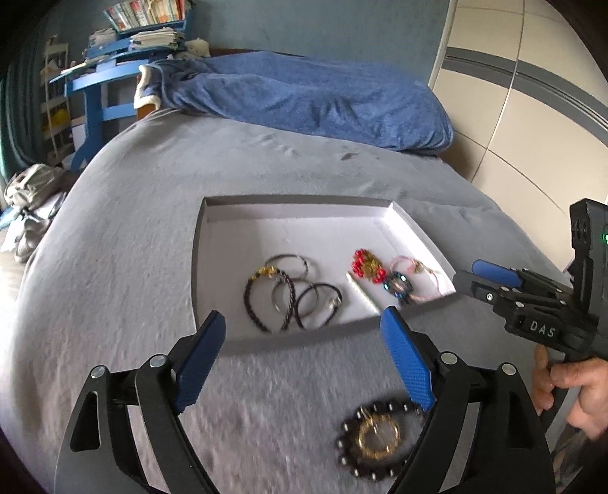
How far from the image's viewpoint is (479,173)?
46.71 inches

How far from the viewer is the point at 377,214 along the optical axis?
0.366 meters

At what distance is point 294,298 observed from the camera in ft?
0.707

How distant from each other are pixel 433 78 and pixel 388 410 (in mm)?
2279

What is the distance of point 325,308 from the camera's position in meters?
0.225

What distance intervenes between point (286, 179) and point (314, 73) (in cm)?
78.9

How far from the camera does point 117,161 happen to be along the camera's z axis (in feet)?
1.109

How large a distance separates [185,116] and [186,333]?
0.808 meters

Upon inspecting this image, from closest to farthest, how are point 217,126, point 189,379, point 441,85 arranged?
point 189,379
point 217,126
point 441,85

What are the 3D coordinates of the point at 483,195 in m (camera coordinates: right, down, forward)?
(0.705, -0.217, 0.701)

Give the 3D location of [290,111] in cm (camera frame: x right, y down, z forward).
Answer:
(-5.3, -52.6, 76.7)

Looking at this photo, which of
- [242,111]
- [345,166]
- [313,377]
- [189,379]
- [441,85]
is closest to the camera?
[189,379]

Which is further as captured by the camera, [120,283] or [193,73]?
[193,73]

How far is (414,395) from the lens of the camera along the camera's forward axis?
67 millimetres

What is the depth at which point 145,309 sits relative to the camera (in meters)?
0.177

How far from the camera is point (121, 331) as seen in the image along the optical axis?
152mm

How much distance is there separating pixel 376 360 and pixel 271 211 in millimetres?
221

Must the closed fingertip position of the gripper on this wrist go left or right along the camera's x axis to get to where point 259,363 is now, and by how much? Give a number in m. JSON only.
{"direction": "left", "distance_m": 0.036}

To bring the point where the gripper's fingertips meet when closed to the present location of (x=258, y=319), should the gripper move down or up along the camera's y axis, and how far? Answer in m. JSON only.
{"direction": "down", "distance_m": 0.026}

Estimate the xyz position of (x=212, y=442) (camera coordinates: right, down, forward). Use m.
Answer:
(-0.065, 0.136, 0.114)

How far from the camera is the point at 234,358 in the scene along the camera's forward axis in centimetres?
17.0

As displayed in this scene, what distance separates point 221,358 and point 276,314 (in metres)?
0.065

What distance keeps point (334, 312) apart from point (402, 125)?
3.019 feet

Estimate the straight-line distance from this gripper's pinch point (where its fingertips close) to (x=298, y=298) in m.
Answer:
0.086

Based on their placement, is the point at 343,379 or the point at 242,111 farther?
the point at 242,111

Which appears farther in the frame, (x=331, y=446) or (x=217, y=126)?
(x=217, y=126)

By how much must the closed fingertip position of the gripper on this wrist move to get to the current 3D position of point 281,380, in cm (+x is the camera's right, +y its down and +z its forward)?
(-1.8, 6.8, 3.4)
